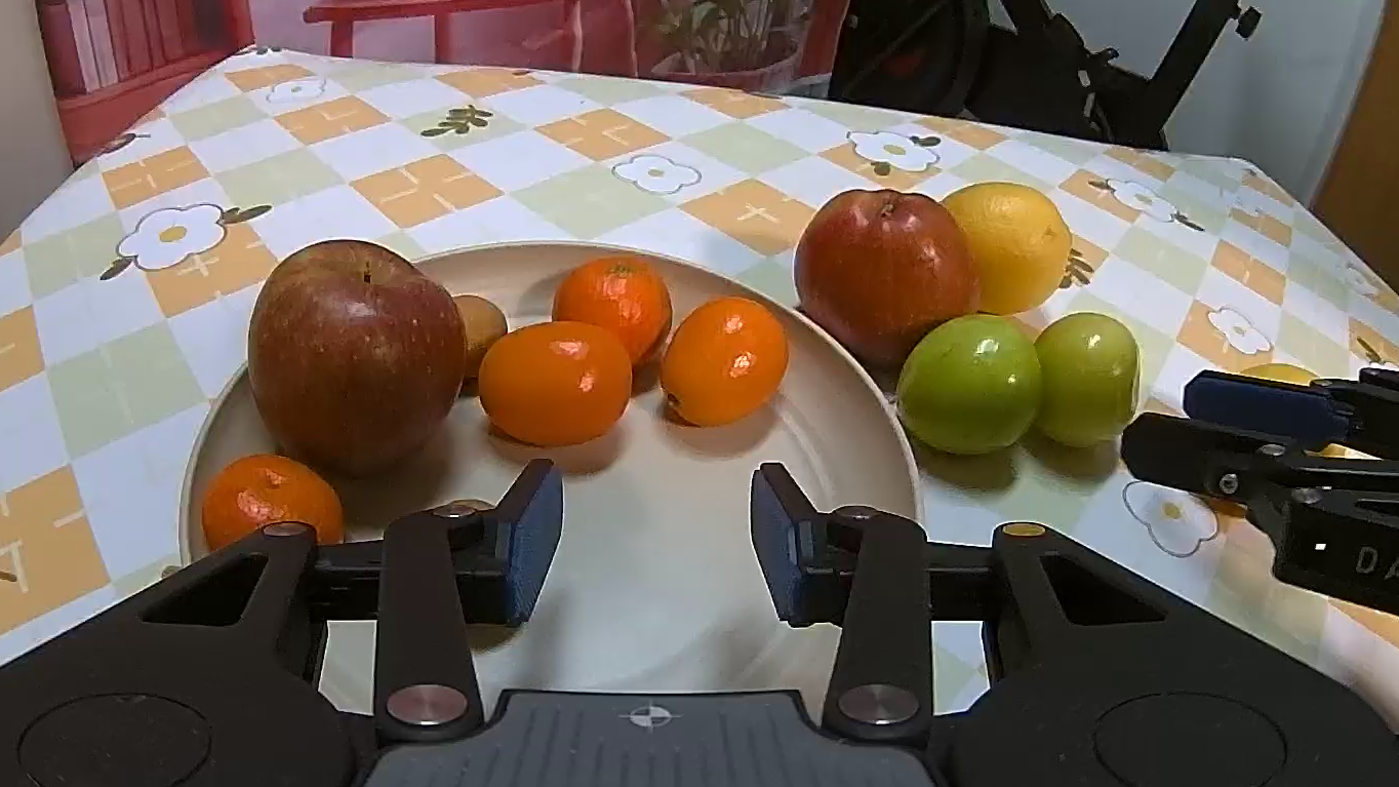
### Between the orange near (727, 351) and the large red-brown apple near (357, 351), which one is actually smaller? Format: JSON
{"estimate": "orange"}

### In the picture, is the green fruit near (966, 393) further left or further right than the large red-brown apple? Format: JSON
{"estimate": "right"}

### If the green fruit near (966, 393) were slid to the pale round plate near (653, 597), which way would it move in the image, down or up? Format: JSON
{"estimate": "down"}

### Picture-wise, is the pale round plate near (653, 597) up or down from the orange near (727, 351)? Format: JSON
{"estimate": "down"}

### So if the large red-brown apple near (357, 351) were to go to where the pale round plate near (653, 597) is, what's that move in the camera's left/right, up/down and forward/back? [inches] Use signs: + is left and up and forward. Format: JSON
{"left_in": -2.8, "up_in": -2.5, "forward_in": 0.3}

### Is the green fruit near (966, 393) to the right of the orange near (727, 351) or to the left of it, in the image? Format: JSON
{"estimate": "right"}

